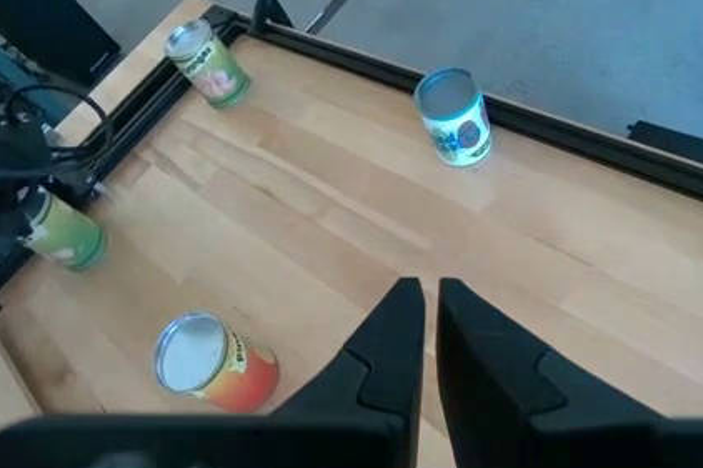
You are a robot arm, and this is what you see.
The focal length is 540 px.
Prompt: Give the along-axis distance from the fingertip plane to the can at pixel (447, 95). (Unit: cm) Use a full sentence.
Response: Moving straight along its axis, the tool tip reaches the level of the can at pixel (447, 95) after 43.0cm.

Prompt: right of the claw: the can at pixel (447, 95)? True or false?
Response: true

